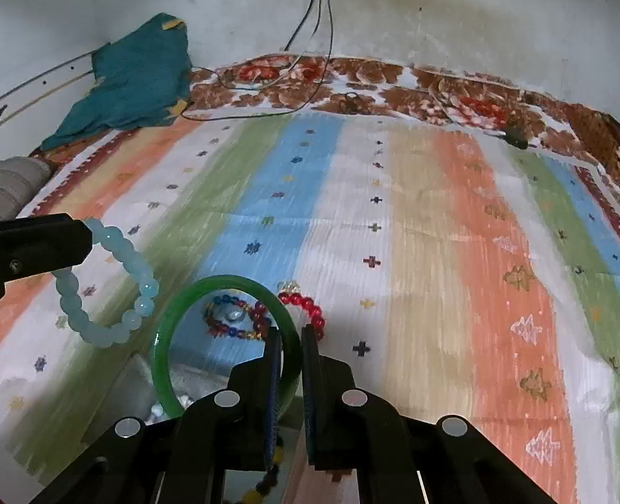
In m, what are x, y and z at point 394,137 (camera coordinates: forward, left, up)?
(0.617, -0.176, 0.237)

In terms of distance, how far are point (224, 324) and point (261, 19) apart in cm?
98.8

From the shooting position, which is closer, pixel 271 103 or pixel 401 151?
pixel 401 151

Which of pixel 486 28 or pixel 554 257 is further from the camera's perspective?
pixel 486 28

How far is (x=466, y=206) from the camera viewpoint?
1.438 ft

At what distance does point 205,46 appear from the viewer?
0.924 meters

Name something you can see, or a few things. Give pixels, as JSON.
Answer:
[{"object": "pale blue bead bracelet", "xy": [109, 286]}, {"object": "green bangle", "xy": [167, 331]}]

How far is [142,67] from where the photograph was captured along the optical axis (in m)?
0.804

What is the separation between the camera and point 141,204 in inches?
18.05

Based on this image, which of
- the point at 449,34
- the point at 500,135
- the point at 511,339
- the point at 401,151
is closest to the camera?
the point at 511,339

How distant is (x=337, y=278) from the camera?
0.346m

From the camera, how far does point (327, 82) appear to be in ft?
2.766

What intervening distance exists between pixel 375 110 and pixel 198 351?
68.4 cm

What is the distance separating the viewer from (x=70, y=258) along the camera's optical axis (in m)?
0.097

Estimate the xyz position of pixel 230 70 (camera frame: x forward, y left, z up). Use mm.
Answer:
(918, 258, 607)

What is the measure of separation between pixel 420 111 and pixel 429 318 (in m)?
0.616

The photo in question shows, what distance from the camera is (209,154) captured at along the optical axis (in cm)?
57.1

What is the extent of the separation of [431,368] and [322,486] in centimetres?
14.2
